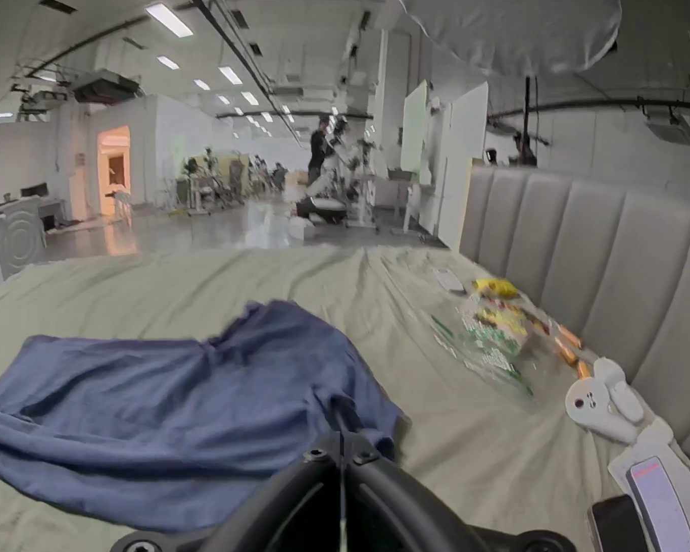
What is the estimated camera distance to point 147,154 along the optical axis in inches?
215.59

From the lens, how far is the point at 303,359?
39.7 centimetres

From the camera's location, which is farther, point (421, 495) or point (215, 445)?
point (215, 445)

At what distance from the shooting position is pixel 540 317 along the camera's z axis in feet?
1.837

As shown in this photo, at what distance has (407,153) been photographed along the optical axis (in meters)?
4.055

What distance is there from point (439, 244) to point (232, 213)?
11.911ft

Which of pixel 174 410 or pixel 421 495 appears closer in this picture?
pixel 421 495

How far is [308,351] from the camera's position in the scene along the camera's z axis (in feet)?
1.364

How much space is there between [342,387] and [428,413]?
11.2 cm

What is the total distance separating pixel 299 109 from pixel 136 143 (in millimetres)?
4198

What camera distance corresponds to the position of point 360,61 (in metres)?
5.856

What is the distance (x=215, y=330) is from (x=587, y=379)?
1.969 ft

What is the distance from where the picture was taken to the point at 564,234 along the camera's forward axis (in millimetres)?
531

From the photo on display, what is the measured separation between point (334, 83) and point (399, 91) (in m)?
2.466

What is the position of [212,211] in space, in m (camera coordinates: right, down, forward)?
(-2.529, -1.297, 5.095)

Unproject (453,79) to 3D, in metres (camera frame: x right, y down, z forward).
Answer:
(2.498, -4.732, 5.508)

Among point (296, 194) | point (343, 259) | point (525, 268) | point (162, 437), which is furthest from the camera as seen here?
point (296, 194)

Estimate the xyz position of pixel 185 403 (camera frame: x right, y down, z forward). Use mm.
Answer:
(-197, 151, 291)

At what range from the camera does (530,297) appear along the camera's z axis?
0.643 meters

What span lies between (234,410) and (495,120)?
410.09 inches

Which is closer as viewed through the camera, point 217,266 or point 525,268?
point 525,268

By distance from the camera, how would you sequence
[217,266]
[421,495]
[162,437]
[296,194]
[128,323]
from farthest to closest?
1. [296,194]
2. [217,266]
3. [128,323]
4. [162,437]
5. [421,495]

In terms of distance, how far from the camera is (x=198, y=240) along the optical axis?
323.1 cm
